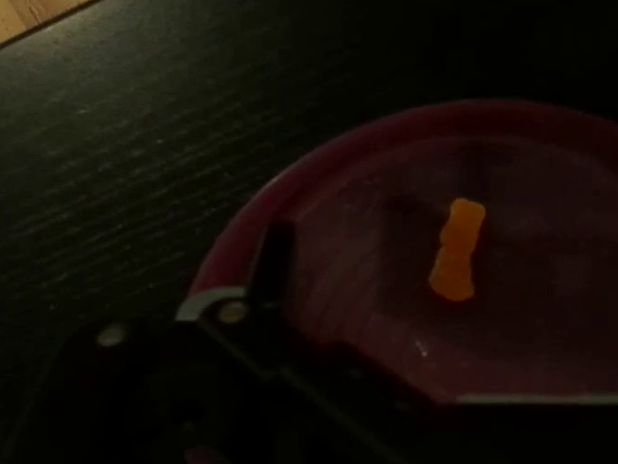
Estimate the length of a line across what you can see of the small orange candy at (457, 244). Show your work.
Actual span: about 3.3 cm
Endpoints: (449, 299), (464, 199)
Apparent span = sqrt((464 - 449)^2 + (299 - 199)^2) = 101 px
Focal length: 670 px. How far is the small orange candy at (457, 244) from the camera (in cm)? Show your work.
Distance from the camera = focal length * actual span / apparent span = 670 * 3.3 / 101 = 21.9 cm
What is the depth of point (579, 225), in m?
0.217
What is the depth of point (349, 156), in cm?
20.6
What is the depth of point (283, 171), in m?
0.202
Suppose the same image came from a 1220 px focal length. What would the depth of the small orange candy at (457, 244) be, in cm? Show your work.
Distance from the camera = focal length * actual span / apparent span = 1220 * 3.3 / 101 = 39.9 cm
